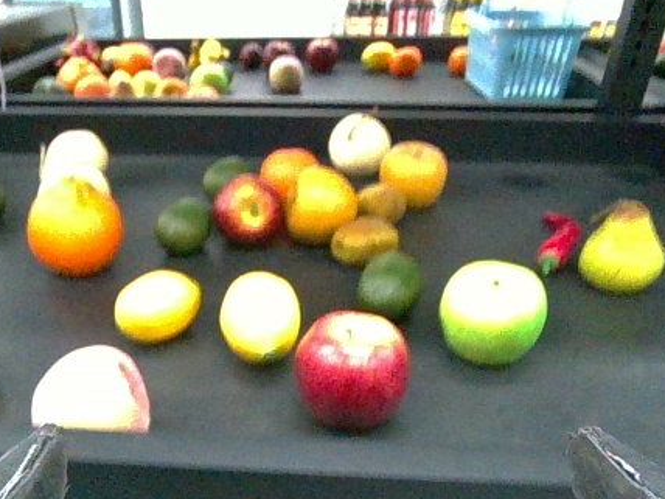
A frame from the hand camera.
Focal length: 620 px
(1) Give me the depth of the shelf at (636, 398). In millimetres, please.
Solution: 487 mm
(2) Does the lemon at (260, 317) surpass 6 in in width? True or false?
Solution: false
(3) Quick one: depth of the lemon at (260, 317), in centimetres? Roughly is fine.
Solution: 50 cm
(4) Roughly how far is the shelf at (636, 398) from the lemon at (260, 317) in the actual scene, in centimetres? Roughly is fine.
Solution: 31 cm
